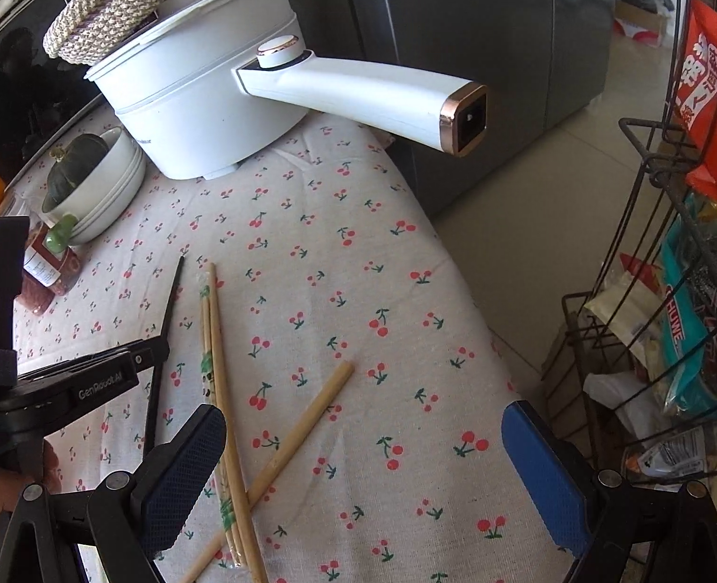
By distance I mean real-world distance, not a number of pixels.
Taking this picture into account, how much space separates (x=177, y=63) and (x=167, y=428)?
28.8 cm

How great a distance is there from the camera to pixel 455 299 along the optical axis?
0.210m

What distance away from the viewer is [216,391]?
0.202 meters

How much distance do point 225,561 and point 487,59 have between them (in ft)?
2.164

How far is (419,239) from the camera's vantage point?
0.241 m

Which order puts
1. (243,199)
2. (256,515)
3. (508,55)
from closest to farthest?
(256,515)
(243,199)
(508,55)

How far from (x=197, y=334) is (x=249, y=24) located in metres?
0.267

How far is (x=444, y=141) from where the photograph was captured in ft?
0.536

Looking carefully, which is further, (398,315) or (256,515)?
(398,315)

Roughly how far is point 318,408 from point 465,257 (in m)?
0.481

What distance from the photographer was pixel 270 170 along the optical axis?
32.5cm

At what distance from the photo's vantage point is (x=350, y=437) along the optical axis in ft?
0.581

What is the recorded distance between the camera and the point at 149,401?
21.3 cm

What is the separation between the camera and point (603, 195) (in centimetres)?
63.0

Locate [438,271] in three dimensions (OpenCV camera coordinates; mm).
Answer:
(52, -13, 224)

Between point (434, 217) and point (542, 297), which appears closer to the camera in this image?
point (542, 297)

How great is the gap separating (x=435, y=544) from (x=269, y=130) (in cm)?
36.2

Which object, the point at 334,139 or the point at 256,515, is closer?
the point at 256,515

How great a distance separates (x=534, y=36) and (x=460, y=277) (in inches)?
22.76

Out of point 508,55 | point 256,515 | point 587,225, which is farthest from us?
point 587,225

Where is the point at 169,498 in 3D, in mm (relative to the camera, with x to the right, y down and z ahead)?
(-49, 52, 68)

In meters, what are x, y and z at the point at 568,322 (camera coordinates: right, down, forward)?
(0.196, 0.028, 0.283)

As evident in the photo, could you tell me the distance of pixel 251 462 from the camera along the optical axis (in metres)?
0.181
